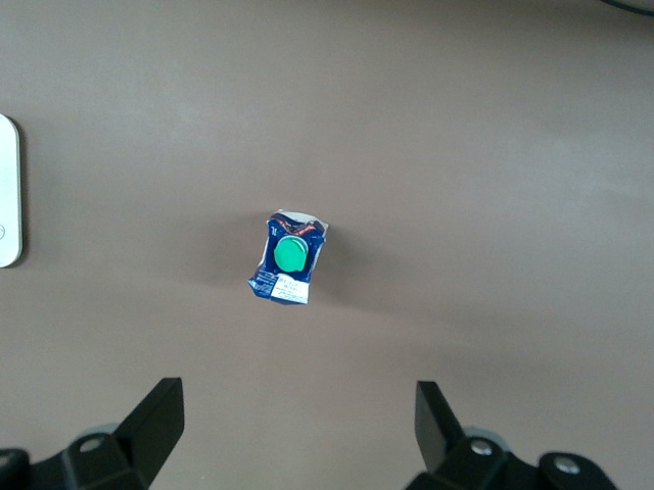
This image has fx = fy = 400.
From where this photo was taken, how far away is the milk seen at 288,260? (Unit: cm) 38.2 cm.
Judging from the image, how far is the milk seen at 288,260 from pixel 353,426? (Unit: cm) 36.7 cm.
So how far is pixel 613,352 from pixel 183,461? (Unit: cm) 69.5 cm.
